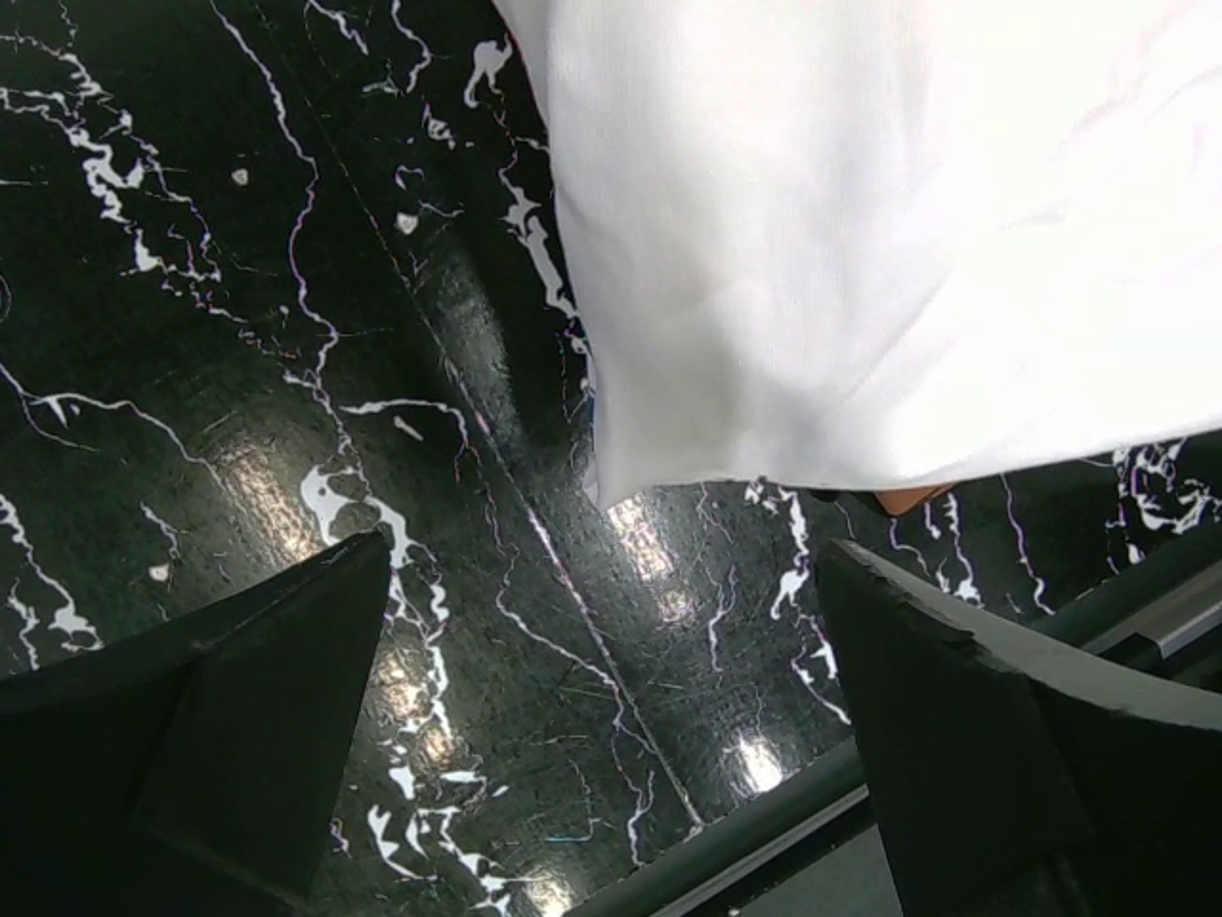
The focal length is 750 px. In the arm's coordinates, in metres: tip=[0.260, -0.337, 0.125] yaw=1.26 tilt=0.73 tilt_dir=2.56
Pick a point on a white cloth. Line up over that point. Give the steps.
White cloth: at (892, 243)
Going straight down, the gripper lands at: (531, 468)
Error right in the picture ≈ 0.054 m
Error up in the picture ≈ 0.063 m
Picture right, in the arm's axes = (cos(yaw), sin(yaw)) = (cos(1.26), sin(1.26)) = (0.306, 0.952)
Picture up, in the arm's axes = (-sin(yaw), cos(yaw)) = (-0.952, 0.306)
Move = error right × picture right + error up × picture up = 0.054 × (0.306, 0.952) + 0.063 × (-0.952, 0.306) = (-0.043, 0.071) m
New position = tip + move = (0.260, -0.337) + (-0.043, 0.071) = (0.217, -0.266) m
Length of the move = √((-0.043)² + 0.071²) = 0.083 m
Lined up to begin with (within 0.02 m)? 0.083 ≥ 0.02, so no
